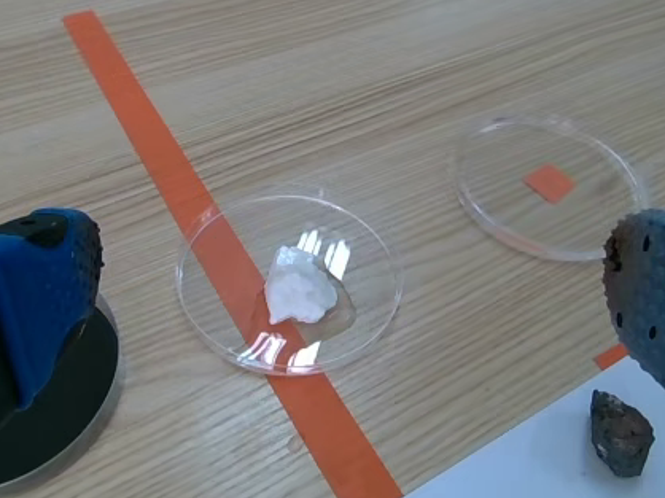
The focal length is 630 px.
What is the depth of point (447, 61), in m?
0.366
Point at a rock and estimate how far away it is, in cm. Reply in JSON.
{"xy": [619, 431], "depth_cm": 20.4}
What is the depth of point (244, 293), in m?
0.253
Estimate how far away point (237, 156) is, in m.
0.304
